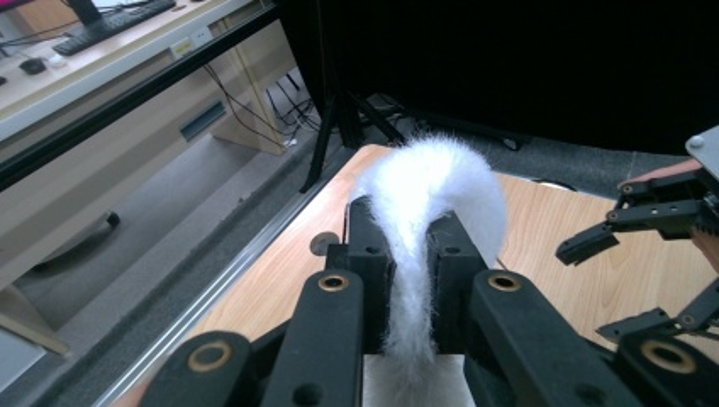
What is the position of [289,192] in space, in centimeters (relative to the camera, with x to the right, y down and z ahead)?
(-31.6, -5.1, 164.5)

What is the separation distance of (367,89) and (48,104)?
4.020ft

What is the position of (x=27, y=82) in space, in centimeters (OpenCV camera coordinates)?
(-99.9, -36.6, 110.0)

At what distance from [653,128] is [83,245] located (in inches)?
90.85

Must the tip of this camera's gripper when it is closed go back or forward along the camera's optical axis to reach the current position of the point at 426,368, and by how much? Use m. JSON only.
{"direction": "back", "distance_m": 0.030}

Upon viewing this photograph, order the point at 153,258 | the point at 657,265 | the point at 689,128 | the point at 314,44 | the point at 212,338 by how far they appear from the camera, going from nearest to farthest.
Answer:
the point at 212,338 → the point at 657,265 → the point at 689,128 → the point at 314,44 → the point at 153,258

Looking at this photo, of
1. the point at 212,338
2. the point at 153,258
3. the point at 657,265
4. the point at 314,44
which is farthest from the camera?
the point at 153,258

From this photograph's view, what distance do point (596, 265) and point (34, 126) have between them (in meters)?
1.393

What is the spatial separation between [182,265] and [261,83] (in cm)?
86.0

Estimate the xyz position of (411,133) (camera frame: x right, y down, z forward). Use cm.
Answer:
(25.0, -34.4, 179.4)

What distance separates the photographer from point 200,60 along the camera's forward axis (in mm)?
1052

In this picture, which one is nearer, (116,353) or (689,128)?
(689,128)

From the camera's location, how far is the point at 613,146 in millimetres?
1269

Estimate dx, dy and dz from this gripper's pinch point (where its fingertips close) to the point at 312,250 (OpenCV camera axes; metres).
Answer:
(-0.085, 0.066, 0.475)

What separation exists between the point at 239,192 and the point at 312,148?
0.414 metres

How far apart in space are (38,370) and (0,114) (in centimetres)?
86.1

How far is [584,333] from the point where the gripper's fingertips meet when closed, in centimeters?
41.4

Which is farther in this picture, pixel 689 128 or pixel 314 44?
pixel 314 44

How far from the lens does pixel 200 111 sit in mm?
1464

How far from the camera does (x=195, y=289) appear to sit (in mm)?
1370

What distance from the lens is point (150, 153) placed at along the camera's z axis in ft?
4.436

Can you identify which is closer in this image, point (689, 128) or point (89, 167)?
point (689, 128)

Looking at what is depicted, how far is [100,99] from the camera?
45.49 inches

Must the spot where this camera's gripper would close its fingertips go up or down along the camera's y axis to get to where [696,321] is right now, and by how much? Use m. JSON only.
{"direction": "down", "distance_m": 0.061}

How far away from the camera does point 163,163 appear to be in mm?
1406

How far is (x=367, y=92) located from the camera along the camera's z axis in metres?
1.809

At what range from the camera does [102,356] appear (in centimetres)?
125.2
